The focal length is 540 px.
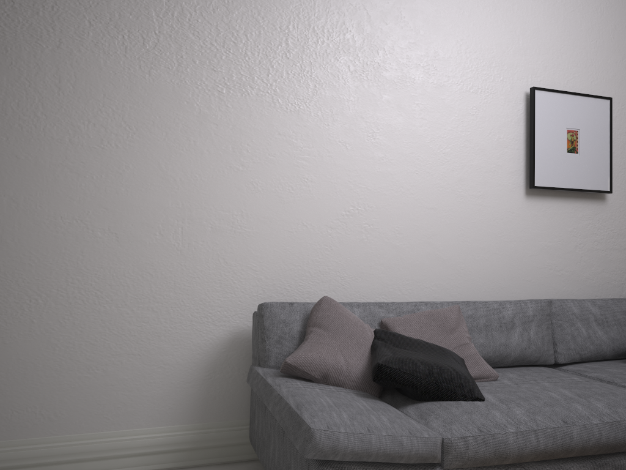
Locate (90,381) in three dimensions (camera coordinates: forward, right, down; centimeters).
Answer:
(233, -105, 63)

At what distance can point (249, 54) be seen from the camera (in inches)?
102

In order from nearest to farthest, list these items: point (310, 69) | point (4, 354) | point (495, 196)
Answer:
point (4, 354) < point (310, 69) < point (495, 196)

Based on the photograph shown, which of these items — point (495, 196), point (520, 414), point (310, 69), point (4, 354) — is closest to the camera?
point (520, 414)

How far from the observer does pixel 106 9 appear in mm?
2390

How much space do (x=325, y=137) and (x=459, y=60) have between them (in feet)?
2.98

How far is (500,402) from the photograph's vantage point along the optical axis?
1.88m

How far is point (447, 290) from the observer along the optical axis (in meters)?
2.92

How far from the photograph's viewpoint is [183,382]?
2.46 metres

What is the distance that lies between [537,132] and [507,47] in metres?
0.52

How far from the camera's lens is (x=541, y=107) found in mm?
3068

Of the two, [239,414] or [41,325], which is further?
[239,414]

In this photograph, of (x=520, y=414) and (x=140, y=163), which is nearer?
(x=520, y=414)

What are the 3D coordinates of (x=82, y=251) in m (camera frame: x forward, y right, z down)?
(2.33, -1.09, 0.07)

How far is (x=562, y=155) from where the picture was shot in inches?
122

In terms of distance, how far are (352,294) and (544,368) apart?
100 cm

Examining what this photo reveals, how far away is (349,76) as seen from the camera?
2761 millimetres

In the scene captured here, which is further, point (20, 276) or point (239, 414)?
point (239, 414)

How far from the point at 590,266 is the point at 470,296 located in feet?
2.79

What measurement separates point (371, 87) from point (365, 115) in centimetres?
15

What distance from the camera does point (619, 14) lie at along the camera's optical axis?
11.0 feet

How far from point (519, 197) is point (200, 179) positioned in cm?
177

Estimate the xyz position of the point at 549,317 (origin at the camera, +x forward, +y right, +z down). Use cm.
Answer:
(271, 108, 41)
